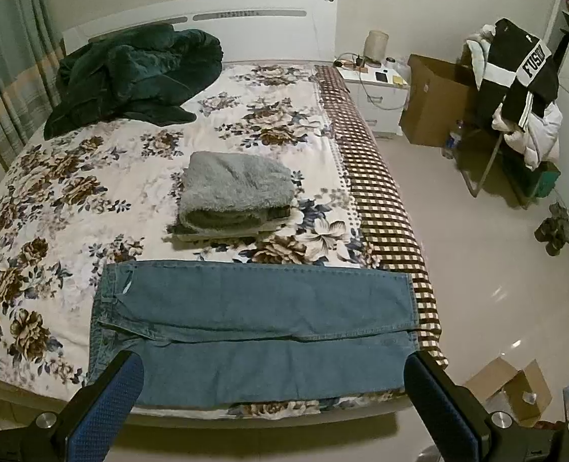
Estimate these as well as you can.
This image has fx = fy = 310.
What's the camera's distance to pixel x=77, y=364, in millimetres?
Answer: 619
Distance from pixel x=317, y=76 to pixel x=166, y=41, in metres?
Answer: 0.908
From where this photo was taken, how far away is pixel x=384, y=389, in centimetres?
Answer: 61.7
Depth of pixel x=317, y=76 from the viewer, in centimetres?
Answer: 168.6
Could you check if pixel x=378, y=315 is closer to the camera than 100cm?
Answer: yes
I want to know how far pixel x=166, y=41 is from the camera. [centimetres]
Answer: 144.2
